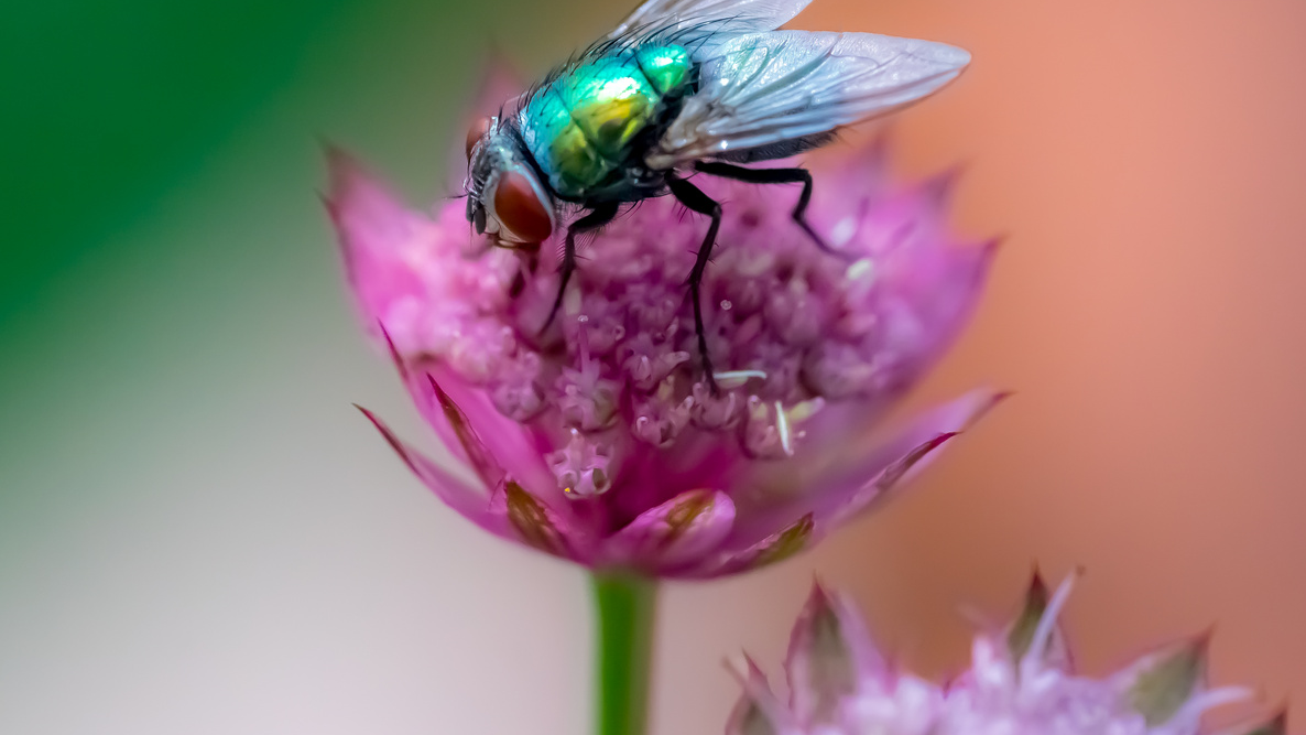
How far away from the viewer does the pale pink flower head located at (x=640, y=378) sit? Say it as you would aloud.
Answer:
Four centimetres
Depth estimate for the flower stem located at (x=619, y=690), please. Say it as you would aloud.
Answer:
Four centimetres
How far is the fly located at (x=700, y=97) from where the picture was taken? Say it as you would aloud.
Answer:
Four centimetres
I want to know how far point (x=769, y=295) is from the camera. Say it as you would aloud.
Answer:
Four centimetres
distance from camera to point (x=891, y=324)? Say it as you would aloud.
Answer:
Four centimetres
